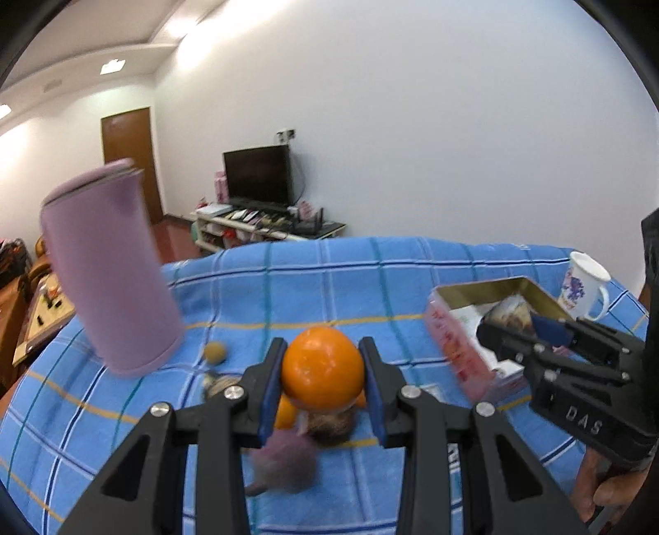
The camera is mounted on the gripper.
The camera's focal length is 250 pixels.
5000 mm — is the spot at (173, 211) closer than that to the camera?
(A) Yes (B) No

(A) Yes

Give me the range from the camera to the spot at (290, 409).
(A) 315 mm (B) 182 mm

(B) 182 mm

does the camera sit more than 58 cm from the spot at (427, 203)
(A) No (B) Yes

(B) Yes

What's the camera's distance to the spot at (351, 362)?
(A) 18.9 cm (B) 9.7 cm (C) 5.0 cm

(B) 9.7 cm

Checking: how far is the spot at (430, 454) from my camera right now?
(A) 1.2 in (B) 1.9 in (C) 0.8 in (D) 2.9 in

(B) 1.9 in

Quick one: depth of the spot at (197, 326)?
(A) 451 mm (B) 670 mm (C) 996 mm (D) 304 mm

(D) 304 mm

